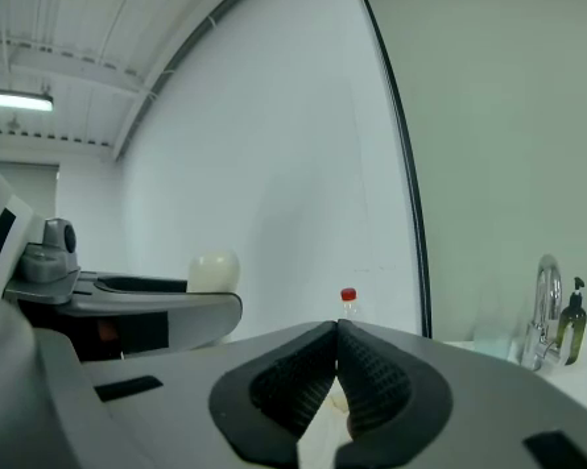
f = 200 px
Input: Estimate depth: the point at column 310, row 293. In centimeters, please. Just the number.
Output: 62.9
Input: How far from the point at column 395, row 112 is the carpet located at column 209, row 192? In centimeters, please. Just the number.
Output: not in the image
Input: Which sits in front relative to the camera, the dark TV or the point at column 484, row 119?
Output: not found
Input: Find the soap and give the pixel.
Output: column 213, row 269
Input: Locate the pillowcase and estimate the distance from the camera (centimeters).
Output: no pillowcase in view
